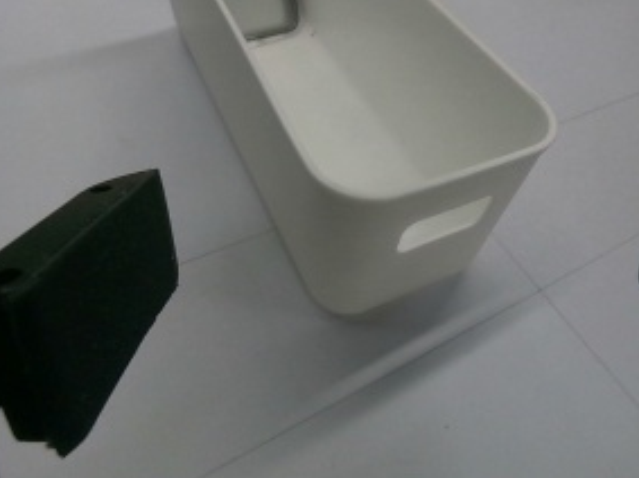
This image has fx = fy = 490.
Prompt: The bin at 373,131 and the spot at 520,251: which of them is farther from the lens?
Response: the bin at 373,131

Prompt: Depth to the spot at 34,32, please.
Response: ~13.7 inches

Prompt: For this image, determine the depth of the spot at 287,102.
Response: ~12.3 inches

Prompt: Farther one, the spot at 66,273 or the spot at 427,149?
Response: the spot at 427,149

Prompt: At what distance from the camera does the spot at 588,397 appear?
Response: ~8.1 inches

